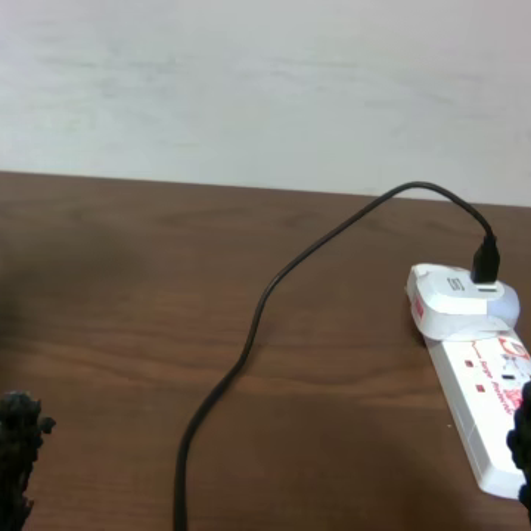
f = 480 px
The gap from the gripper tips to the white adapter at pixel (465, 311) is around 10.7 inches.
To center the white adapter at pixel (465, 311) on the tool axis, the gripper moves 5.4 inches to the right and 3.8 inches down.
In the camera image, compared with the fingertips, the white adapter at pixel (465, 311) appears higher.
